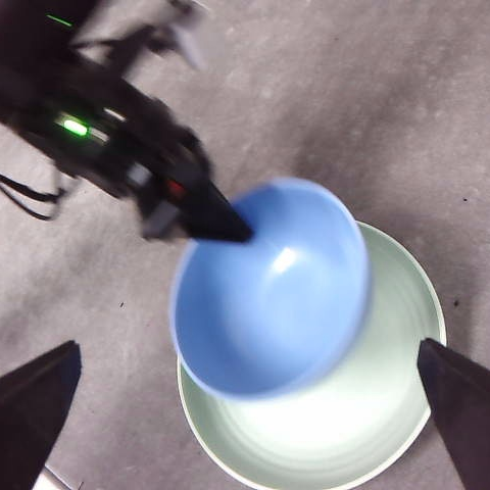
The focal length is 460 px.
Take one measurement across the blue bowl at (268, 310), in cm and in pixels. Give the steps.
Physical span ≈ 14.1 cm
Edges: (190, 374), (353, 218)
Apparent span = √((353 − 190)² + (374 − 218)²) = 226 px
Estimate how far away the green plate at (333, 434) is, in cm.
30.8
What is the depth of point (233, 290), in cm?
33.7
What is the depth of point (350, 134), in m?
0.421
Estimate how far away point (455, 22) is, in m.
0.425
